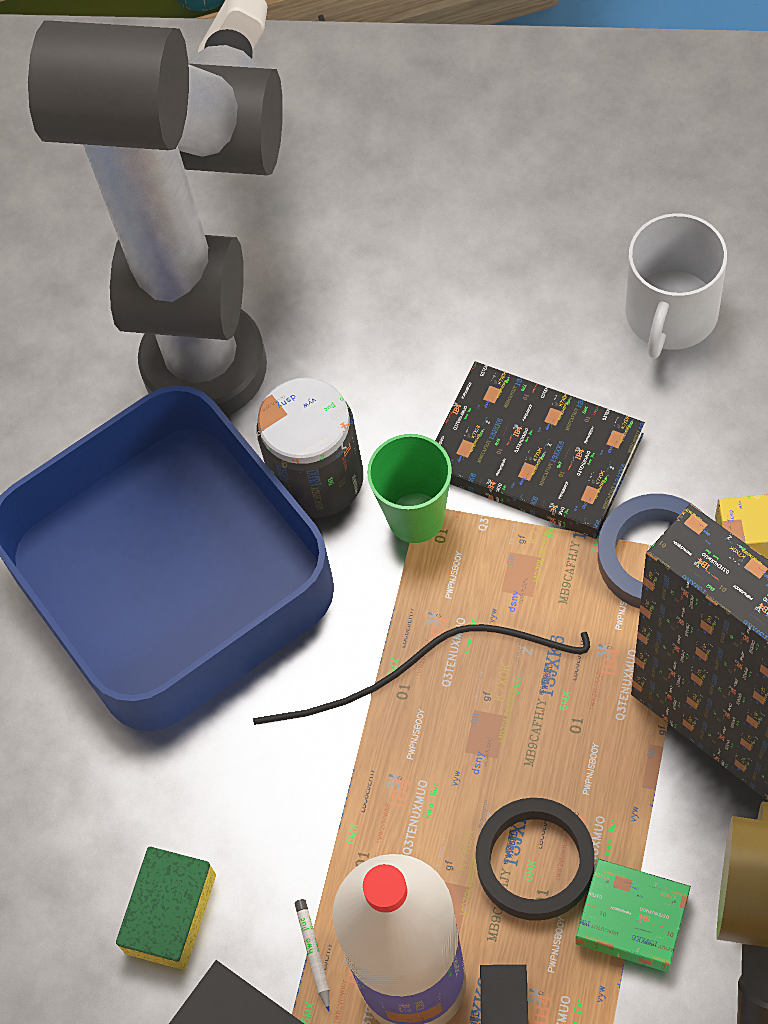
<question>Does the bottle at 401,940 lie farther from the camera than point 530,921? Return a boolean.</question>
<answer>false</answer>
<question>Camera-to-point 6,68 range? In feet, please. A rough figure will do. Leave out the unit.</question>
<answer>7</answer>
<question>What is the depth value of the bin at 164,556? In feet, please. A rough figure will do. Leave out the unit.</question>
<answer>6</answer>
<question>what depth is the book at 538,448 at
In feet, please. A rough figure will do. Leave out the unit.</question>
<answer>6</answer>
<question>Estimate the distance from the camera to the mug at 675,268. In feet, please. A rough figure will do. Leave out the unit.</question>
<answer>6</answer>
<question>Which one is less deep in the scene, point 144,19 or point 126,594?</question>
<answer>point 126,594</answer>
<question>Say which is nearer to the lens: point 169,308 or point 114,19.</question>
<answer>point 169,308</answer>
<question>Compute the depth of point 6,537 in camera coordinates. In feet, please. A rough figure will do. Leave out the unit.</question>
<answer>6</answer>
